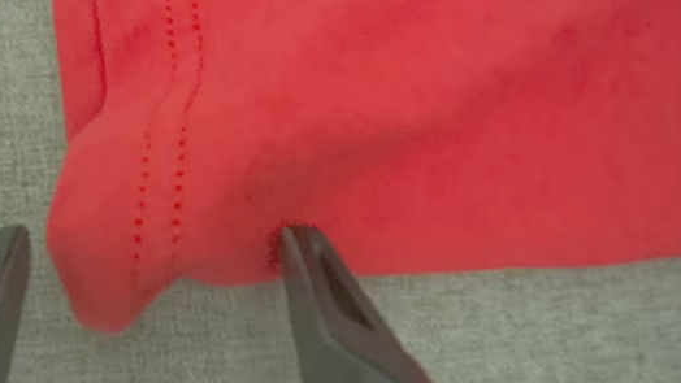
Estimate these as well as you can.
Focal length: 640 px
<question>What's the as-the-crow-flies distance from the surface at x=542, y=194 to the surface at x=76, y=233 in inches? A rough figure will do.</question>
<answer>3 inches</answer>
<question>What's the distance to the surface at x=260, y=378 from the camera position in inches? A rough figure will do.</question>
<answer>4 inches</answer>
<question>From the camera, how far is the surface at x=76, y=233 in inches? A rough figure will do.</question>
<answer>4 inches</answer>
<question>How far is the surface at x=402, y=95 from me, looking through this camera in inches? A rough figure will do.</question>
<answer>4 inches</answer>
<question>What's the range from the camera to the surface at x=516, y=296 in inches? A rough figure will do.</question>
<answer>5 inches</answer>
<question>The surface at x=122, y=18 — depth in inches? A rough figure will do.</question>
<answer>4 inches</answer>
